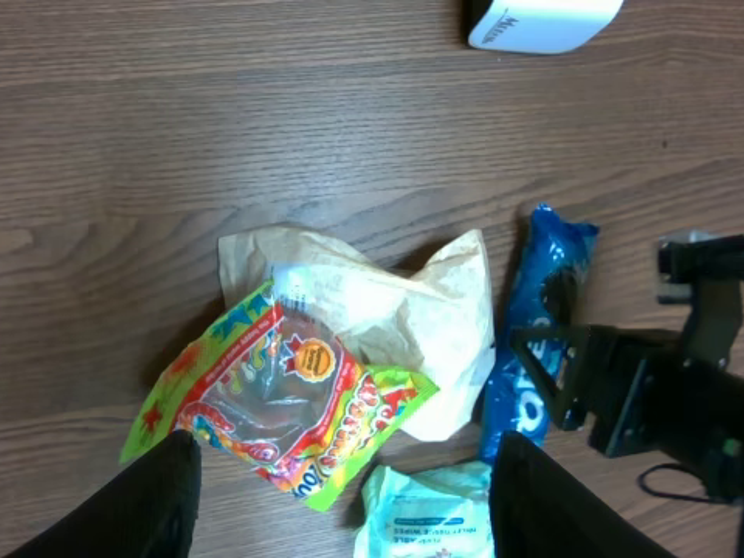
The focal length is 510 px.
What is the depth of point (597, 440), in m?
0.28
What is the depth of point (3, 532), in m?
0.34
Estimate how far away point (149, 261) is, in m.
0.34
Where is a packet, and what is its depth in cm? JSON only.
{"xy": [265, 388], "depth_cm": 29.1}
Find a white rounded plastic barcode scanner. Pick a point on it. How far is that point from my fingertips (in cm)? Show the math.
Where the fingertips would meet: at (333, 458), depth ≈ 9.5 cm
White rounded plastic barcode scanner: at (524, 25), depth ≈ 33.1 cm
Forward = object depth - fingertip depth = 33.1 - 9.5 = 23.6 cm
Right of the fingertips ≈ 12.4 cm
Down from the fingertips ≈ -20.3 cm
Straight-line distance = sqrt(forward^2 + right^2 + down^2) = sqrt(23.6^2 + 12.4^2 + (-20.3)^2) = 33.5 cm
